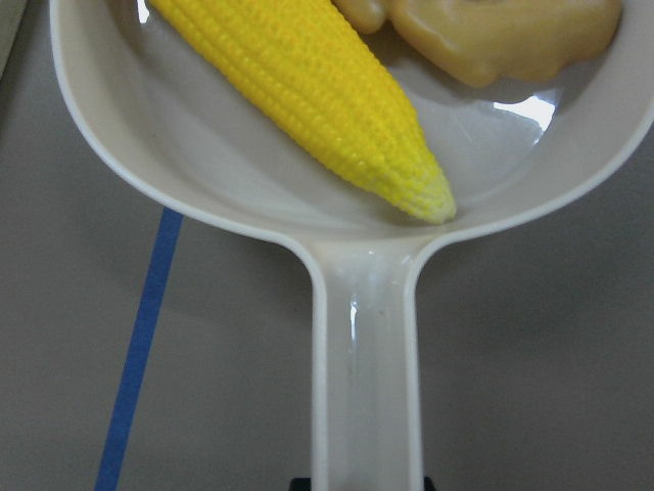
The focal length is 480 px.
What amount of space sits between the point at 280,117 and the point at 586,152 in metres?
0.112

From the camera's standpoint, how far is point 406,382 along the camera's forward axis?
0.143 m

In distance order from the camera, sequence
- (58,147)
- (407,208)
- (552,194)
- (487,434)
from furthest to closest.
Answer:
(58,147) > (487,434) > (407,208) > (552,194)

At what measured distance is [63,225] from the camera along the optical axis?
0.738 ft

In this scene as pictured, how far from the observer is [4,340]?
0.224 metres

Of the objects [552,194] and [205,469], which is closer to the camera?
[552,194]

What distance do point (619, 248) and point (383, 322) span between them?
127mm

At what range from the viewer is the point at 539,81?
0.643 ft

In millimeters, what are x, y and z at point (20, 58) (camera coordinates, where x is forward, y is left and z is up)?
(232, 151, 93)

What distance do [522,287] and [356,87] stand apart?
11.2 cm

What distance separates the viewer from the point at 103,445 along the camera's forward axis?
21.7 centimetres

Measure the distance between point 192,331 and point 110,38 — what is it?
127 millimetres

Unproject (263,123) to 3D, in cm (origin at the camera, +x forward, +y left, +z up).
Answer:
(20.0, 2.7, 5.3)

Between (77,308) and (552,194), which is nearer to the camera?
(552,194)

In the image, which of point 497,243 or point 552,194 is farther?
point 497,243

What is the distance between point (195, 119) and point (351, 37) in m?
0.073

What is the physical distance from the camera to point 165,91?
0.202m

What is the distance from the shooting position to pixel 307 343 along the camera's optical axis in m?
0.212

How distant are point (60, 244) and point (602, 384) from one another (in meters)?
0.251

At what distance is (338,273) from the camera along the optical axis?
14.8 cm

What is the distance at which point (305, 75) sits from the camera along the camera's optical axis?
0.565 feet

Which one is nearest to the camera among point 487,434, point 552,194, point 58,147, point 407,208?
point 552,194

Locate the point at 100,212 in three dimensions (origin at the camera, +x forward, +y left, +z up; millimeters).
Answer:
(224, 107, 17)
